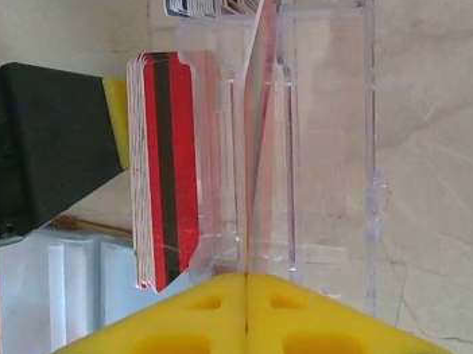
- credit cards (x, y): (166, 170)
